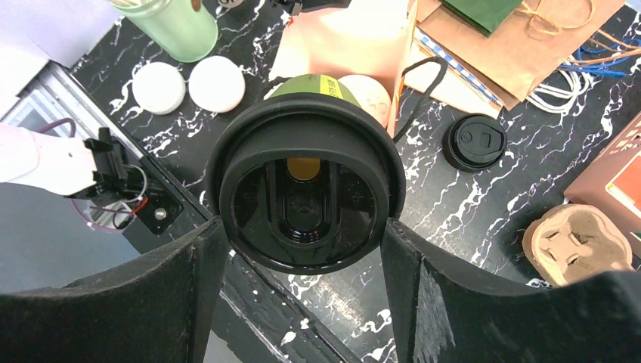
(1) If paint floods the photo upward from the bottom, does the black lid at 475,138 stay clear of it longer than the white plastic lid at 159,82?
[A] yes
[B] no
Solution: B
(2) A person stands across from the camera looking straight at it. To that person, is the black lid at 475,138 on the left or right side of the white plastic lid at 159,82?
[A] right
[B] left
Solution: B
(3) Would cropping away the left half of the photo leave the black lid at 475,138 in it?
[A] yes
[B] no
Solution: A
